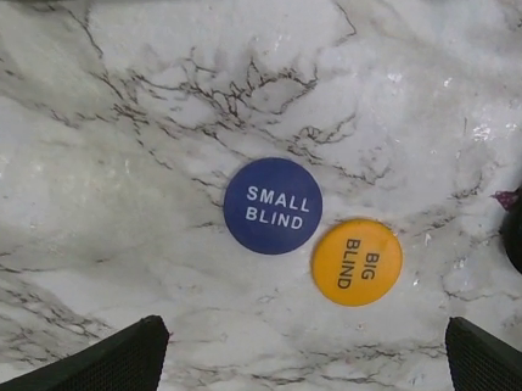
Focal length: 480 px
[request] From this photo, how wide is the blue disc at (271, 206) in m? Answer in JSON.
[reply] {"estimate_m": 0.047}
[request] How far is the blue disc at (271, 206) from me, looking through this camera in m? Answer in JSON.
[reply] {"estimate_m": 0.229}
